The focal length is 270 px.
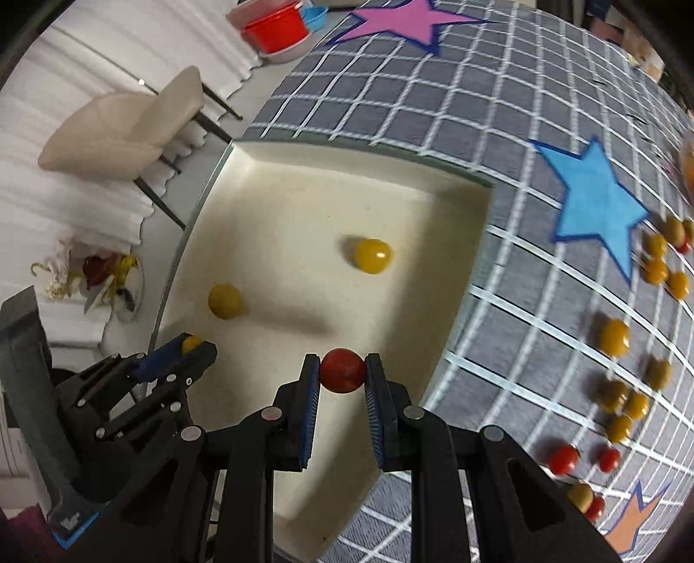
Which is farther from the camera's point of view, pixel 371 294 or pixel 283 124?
pixel 283 124

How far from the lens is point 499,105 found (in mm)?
152

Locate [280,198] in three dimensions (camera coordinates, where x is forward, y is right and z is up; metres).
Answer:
(0.201, -0.049, 0.077)

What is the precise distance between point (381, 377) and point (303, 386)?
0.03 meters

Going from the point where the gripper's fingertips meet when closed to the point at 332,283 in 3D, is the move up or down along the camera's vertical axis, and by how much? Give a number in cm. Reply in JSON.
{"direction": "up", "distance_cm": 4.4}

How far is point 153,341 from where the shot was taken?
0.643ft

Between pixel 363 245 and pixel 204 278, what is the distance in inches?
5.87

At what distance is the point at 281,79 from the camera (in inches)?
40.06

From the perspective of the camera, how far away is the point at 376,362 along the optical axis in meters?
0.11

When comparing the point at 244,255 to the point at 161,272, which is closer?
the point at 244,255

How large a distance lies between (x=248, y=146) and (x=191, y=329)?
0.17m

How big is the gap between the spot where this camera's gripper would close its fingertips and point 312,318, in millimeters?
56

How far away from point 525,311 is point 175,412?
0.21 m

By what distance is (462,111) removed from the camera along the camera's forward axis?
16.3 centimetres

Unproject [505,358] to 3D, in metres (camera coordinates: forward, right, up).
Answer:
(0.137, 0.100, -0.038)

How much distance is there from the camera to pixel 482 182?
0.12 metres

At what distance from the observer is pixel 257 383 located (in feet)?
0.60

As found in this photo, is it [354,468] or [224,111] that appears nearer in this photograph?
[354,468]

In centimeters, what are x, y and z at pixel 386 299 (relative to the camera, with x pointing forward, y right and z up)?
(16.3, 2.8, -0.3)

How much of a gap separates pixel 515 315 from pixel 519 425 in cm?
7.1

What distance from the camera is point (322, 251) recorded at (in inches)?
7.14

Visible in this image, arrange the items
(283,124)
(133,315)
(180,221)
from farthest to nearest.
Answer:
(133,315) → (180,221) → (283,124)

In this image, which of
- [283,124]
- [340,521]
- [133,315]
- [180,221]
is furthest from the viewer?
[133,315]

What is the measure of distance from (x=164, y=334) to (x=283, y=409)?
0.19 meters

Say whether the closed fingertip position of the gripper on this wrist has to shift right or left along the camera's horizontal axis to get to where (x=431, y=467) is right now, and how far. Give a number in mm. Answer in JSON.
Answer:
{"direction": "right", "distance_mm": 20}

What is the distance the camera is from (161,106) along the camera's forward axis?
0.63 metres

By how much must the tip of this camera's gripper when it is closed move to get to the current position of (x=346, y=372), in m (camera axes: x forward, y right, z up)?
(-0.019, 0.001, 0.004)
